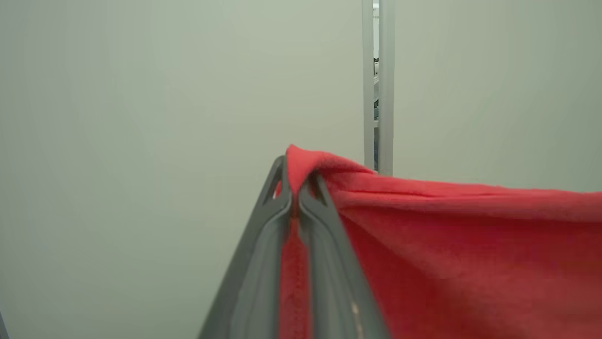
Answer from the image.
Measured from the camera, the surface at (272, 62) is 625 millimeters away.
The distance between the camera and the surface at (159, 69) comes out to 576 millimeters.
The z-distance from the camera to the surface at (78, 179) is 586 millimeters.
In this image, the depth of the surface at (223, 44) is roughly 594 millimeters.
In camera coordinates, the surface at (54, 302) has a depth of 635 millimeters.
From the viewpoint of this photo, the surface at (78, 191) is 592 millimeters away.
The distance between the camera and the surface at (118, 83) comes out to 562 millimeters.
